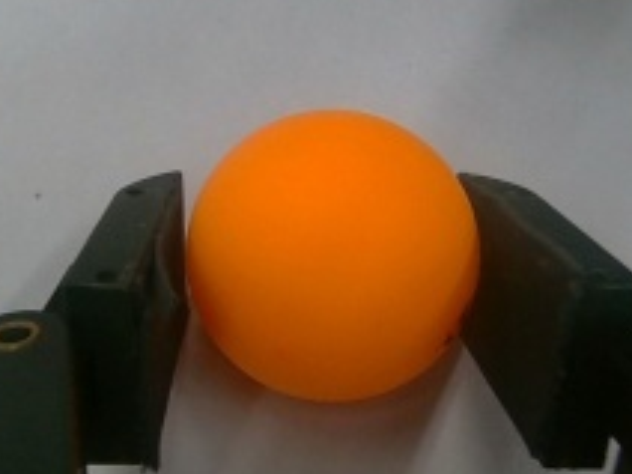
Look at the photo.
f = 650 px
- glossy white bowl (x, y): no glossy white bowl in this image
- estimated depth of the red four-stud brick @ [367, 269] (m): not in the image
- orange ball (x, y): [332, 254]
